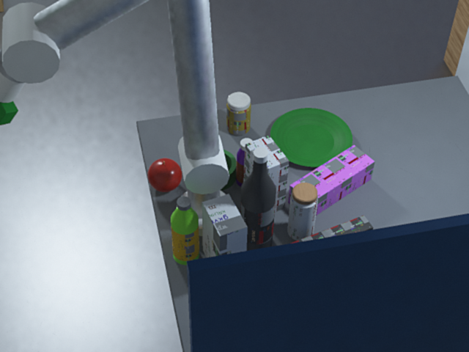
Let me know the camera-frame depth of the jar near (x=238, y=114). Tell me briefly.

The camera is 7.0 ft from the jar near (x=238, y=114).

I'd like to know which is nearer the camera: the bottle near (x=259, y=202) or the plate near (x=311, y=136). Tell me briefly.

The bottle is nearer.

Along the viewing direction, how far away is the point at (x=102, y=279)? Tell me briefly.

It's roughly 9.9 ft from the lens.

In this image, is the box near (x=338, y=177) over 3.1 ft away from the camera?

yes

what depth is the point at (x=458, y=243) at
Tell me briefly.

Maybe 4.4 ft.

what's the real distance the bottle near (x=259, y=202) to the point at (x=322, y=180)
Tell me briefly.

approx 0.9 ft

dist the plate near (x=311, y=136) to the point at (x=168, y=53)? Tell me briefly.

Somewhere around 5.8 ft.

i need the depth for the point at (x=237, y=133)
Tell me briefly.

About 7.2 ft from the camera.

